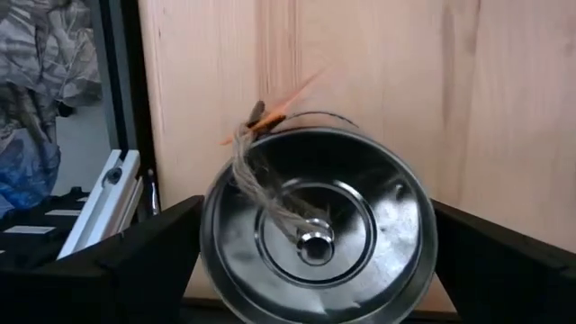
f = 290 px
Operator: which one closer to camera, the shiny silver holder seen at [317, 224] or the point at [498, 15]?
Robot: Going with the shiny silver holder seen at [317, 224].
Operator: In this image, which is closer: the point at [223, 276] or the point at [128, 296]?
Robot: The nearer one is the point at [128, 296].
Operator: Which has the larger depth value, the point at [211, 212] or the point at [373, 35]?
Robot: The more distant is the point at [373, 35].
